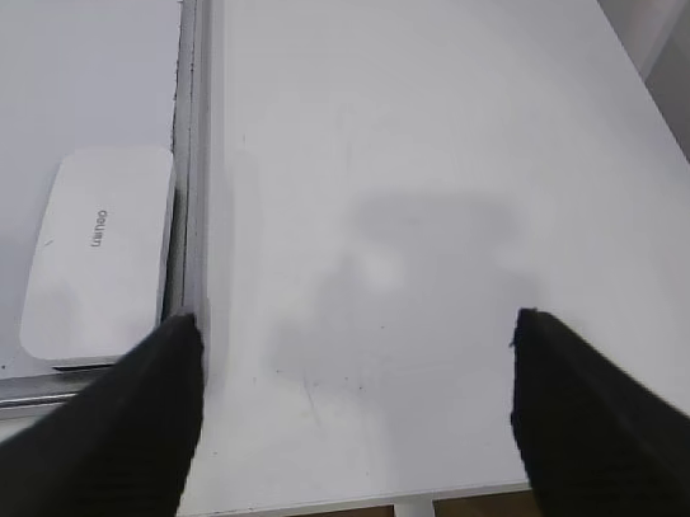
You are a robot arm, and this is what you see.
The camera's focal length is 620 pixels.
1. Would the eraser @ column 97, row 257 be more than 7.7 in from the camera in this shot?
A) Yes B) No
A
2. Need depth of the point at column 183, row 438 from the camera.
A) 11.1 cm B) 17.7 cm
A
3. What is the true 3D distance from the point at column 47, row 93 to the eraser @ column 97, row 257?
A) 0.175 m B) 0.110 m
A
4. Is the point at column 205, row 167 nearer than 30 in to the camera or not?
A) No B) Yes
B
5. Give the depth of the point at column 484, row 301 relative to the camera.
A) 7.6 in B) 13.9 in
B
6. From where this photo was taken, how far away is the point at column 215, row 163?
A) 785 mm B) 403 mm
B
